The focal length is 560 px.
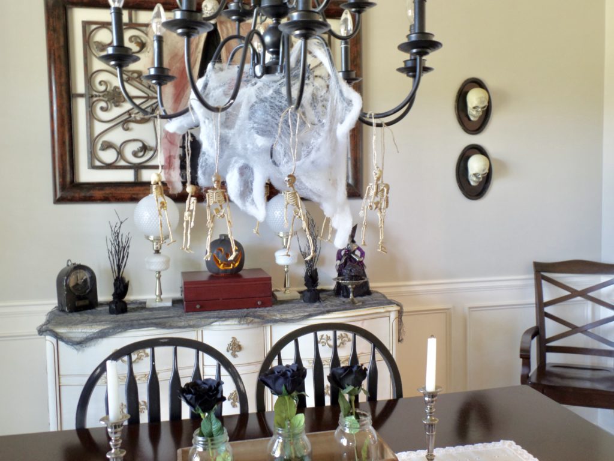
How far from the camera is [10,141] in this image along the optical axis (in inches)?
94.1

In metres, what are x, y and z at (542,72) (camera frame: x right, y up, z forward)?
(1.24, 0.83, 2.91)

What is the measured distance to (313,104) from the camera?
1.49 m

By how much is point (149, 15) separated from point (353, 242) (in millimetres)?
1346

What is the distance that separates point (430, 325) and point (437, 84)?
1218mm

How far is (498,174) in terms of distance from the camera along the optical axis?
9.52 feet

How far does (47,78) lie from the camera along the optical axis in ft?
7.87

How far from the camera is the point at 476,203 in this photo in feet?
9.45

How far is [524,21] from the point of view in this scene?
2.87 m

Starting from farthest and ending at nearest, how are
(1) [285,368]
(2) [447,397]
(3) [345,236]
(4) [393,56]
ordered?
1. (4) [393,56]
2. (3) [345,236]
3. (2) [447,397]
4. (1) [285,368]

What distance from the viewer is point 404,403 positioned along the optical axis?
1.61 metres

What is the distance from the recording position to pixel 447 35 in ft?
9.11

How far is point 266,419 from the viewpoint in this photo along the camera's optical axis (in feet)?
4.98

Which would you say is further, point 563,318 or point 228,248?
point 563,318

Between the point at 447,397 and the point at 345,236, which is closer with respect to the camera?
the point at 447,397

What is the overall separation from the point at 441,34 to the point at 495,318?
4.89 feet

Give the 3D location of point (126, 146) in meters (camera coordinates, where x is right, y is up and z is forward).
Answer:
(-0.80, 0.37, 2.46)

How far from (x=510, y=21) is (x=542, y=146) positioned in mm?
669

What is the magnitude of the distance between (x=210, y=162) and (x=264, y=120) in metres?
0.73

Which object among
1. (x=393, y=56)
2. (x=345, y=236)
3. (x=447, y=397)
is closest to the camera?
(x=447, y=397)

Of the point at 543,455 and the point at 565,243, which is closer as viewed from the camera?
the point at 543,455

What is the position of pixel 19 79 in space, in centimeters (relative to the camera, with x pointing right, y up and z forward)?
(-123, 65, 238)

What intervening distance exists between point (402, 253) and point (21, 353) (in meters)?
1.83
